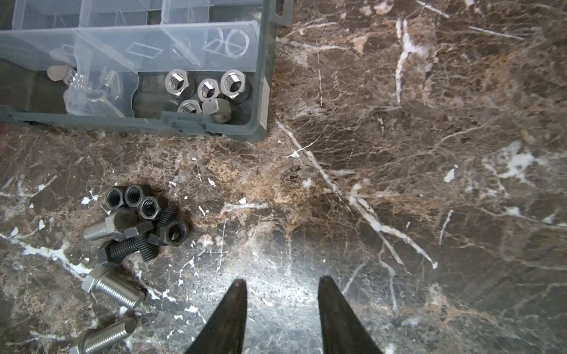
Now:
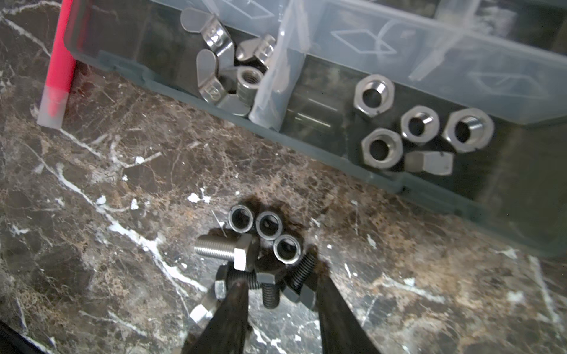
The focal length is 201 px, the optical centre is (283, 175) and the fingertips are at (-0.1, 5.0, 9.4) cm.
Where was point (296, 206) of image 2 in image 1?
[157, 177]
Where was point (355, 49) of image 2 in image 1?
[149, 56]
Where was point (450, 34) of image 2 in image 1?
[162, 30]
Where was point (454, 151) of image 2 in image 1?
[230, 99]
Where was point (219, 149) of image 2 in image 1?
[98, 156]
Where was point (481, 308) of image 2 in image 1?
[291, 200]
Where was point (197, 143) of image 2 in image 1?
[81, 158]
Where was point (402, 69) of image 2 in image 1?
[186, 60]
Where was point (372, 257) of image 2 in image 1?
[215, 193]
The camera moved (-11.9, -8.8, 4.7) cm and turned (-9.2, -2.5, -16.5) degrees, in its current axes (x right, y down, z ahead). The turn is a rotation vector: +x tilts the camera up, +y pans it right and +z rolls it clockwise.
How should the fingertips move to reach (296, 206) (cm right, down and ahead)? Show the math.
In image 1: (157, 177)
Lens distortion: small
Corrected for the turn = (157, 177) rotated by (9.2, 2.5, 16.5) degrees = (175, 110)
Shift in x = 175 − 296 = -121 px
Pixels from centre = 175 − 283 = -108 px
Depth = (focal length × move right − pixels from centre × move ahead) ÷ shift = (201 × (-11.9) − (-108) × 4.7) ÷ (-121) = (-2391.9 − (-507.6)) ÷ (-121) = -1884.3 ÷ (-121) = 15.6 cm
Right of the camera ≈ 1.0 cm
Down from the camera ≈ 2.2 cm
Offset = (right, down, depth) − fingertips = (1.0, 2.2, 15.6) − (-0.1, 5.0, 9.4) = (1.1, -2.8, 6.2) cm
Between the fingers? no
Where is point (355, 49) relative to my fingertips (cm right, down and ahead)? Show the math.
In image 1: (149, 56)
Lens distortion: small
Corrected for the turn = (149, 56) rotated by (9.2, 2.5, 16.5) degrees = (192, -26)
Shift in x = 192 − 355 = -163 px
Pixels from centre = 192 − 283 = -91 px
Depth = (focal length × move right − pixels from centre × move ahead) ÷ shift = (201 × (-11.9) − (-91) × 4.7) ÷ (-163) = (-2391.9 − (-427.7)) ÷ (-163) = -1964.2 ÷ (-163) = 12.1 cm
Right of the camera ≈ 4.3 cm
Down from the camera ≈ -7.2 cm
Offset = (right, down, depth) − fingertips = (4.3, -7.2, 12.1) − (-0.1, 5.0, 9.4) = (4.4, -12.2, 2.7) cm
Between the fingers? no
